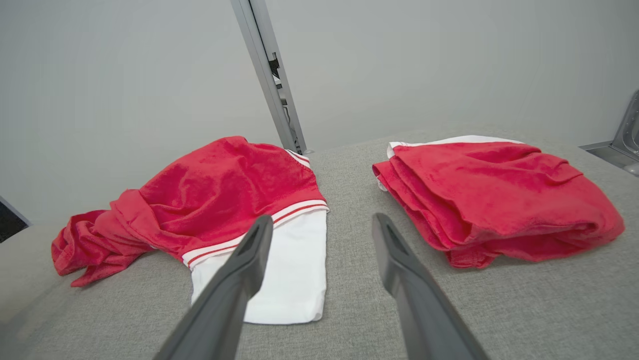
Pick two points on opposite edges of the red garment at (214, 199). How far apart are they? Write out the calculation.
Actual size ≈ 29.2 cm
Opposite edges: (56, 268), (307, 159)
Apparent size = √((307 − 56)² + (268 − 159)²) = 274 px
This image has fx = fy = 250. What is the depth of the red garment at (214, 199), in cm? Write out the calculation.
Distance = focal length × actual size / apparent size = 250 × 29.2 / 274 = 26.6 cm
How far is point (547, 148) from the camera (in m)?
0.296
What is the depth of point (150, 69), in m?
0.574
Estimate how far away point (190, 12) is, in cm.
51.6
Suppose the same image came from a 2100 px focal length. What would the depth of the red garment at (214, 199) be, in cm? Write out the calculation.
Distance = focal length × actual size / apparent size = 2100 × 29.2 / 274 = 223.8 cm
